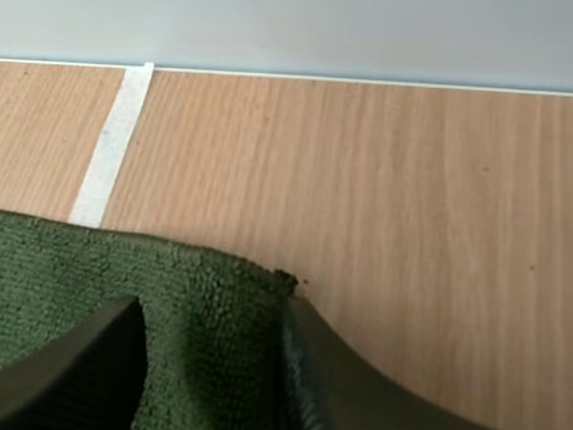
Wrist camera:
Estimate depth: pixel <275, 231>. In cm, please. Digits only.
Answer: 14.3
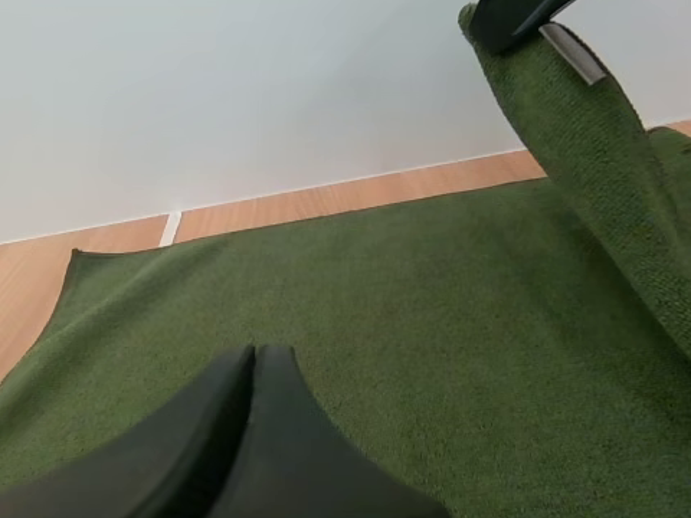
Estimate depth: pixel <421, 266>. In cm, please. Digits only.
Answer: 36.6
